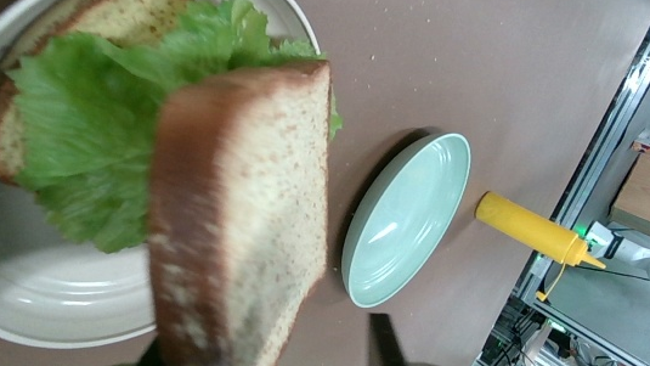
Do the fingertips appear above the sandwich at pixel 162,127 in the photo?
No.
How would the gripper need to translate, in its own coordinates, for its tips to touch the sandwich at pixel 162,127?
Go 0.8 in left, 2.9 in up and 2.4 in back.
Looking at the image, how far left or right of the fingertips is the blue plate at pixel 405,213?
Best guess: 4.4 in right.
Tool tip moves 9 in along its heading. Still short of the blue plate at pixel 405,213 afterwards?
yes
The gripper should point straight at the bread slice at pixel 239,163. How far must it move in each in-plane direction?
Slide 0.2 in left and 2.6 in up.
